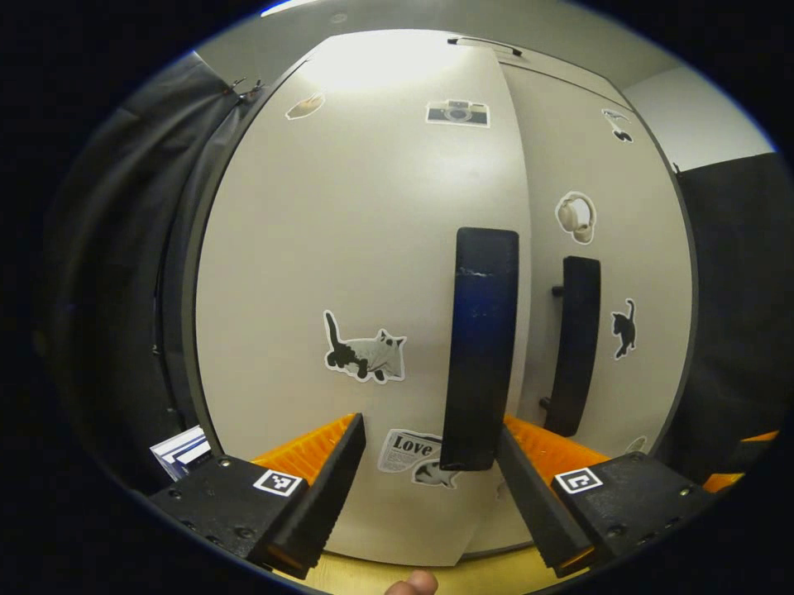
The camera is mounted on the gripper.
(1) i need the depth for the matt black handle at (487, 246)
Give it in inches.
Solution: ~4.5in
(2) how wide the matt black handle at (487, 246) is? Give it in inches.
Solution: ~1.1in
